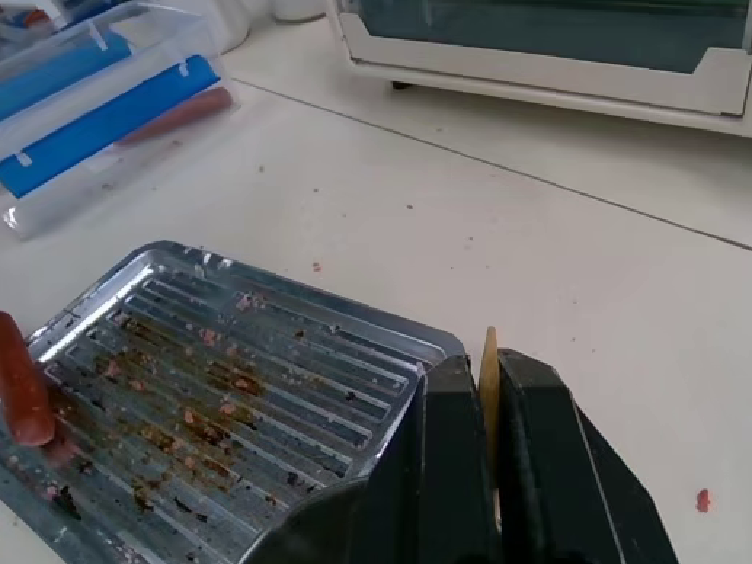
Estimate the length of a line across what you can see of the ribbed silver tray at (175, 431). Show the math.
Actual span ≈ 14.7 cm
Edges: (62, 556), (306, 287)
Apparent span = √((306 − 62)² + (556 − 287)²) = 363 px
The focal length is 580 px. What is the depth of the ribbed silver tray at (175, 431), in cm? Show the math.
Depth = focal length × actual span / apparent span = 580 × 14.7 / 363 = 23.5 cm
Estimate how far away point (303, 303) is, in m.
0.280
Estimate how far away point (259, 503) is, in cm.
21.1
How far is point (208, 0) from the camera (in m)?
0.507
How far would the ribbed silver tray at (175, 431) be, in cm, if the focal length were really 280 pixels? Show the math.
Depth = focal length × actual span / apparent span = 280 × 14.7 / 363 = 11.3 cm
